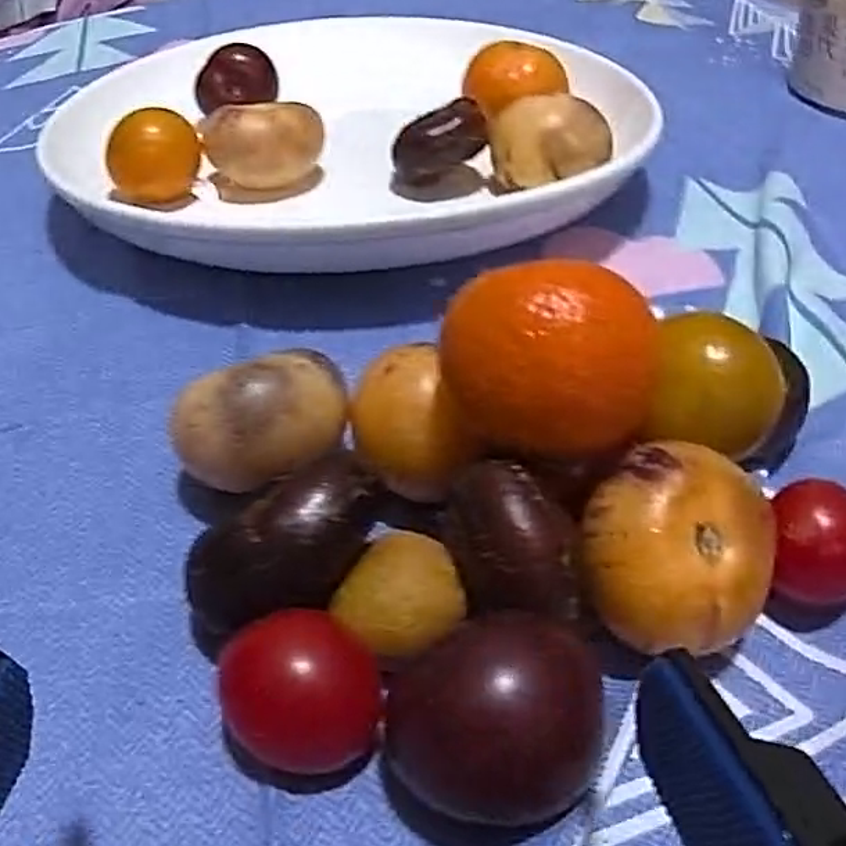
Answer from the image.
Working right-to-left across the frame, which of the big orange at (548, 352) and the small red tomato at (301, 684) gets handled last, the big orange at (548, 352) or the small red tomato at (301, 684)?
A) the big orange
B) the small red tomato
B) the small red tomato
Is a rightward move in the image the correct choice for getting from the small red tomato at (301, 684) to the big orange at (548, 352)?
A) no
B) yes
B) yes
